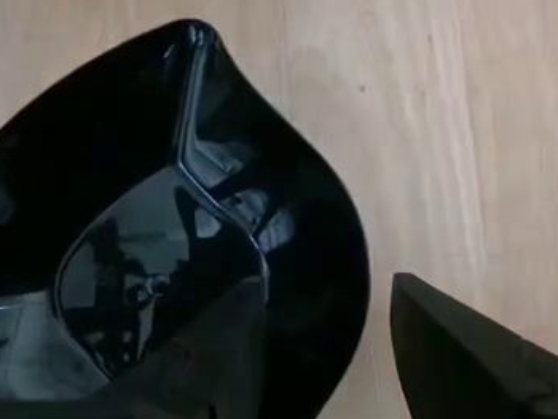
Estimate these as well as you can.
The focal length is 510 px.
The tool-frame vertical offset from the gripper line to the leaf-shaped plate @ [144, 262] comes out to 0.6 cm up.
